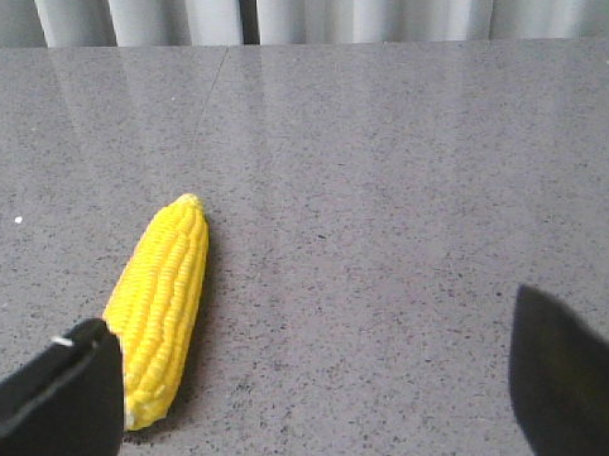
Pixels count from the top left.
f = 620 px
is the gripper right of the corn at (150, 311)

Yes.

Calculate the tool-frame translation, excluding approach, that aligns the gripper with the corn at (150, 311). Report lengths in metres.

Move 0.09 metres left and 0.11 metres down.

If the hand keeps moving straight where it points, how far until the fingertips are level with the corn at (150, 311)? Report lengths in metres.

Something like 0.19 metres.

